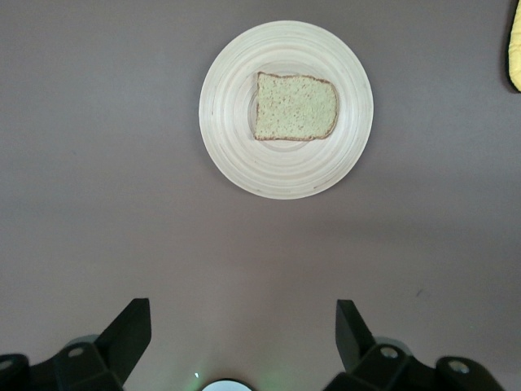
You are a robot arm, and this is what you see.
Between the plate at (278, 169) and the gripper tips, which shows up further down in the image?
the gripper tips
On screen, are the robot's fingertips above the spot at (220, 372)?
yes
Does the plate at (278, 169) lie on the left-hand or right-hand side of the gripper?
right
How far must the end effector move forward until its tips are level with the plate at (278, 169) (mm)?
roughly 433 mm
